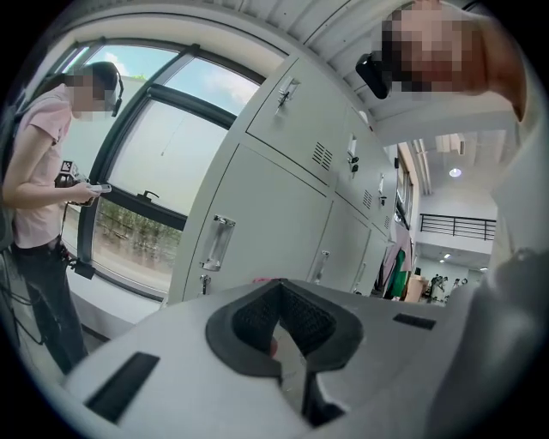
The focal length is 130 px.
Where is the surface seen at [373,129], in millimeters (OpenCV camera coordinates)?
(1187, -1086, 1154)

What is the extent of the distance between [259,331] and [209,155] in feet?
3.032

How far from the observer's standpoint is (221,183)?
22.2cm

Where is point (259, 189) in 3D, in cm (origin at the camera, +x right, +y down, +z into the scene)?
(-3.2, -6.0, 25.7)

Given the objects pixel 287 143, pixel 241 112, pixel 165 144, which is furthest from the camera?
pixel 165 144

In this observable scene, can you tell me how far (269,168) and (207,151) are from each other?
0.714 metres

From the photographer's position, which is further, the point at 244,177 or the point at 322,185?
the point at 322,185

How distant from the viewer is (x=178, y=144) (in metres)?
0.638

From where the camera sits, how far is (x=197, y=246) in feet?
0.691

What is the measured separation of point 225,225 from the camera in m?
0.232

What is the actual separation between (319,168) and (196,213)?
12.31 inches

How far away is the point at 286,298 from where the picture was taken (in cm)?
9.3

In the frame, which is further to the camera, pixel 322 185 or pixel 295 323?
pixel 322 185

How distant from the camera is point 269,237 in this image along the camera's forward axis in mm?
276

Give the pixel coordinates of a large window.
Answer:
(155, 153)

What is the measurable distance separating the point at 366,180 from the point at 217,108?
986 millimetres

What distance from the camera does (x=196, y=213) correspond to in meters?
0.206

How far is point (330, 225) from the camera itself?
0.364 m
